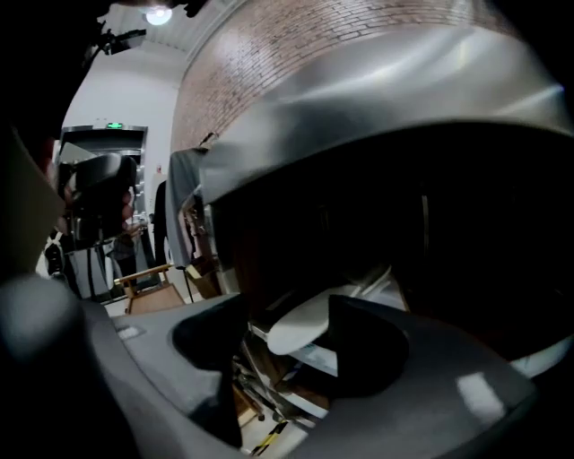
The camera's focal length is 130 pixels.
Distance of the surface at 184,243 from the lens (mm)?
around 460 mm
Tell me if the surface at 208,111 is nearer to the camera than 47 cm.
no
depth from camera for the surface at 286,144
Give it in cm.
around 8.8 cm
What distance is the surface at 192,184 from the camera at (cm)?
around 56.2 cm
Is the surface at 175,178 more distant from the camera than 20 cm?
yes
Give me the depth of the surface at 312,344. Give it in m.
around 0.163 m
